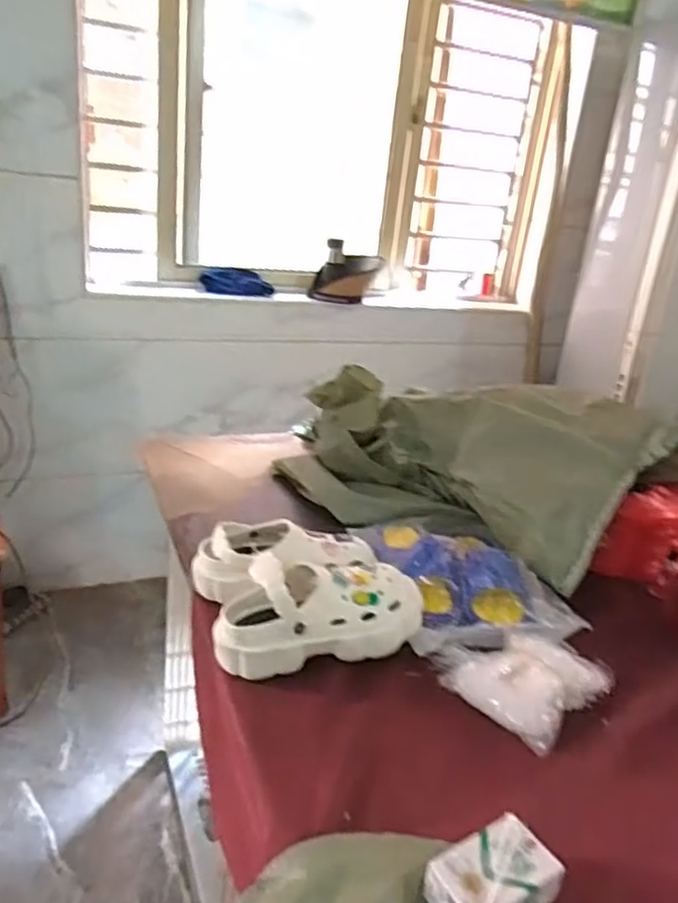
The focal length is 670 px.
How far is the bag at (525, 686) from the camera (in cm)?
83.9
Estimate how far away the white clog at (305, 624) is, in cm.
86.1
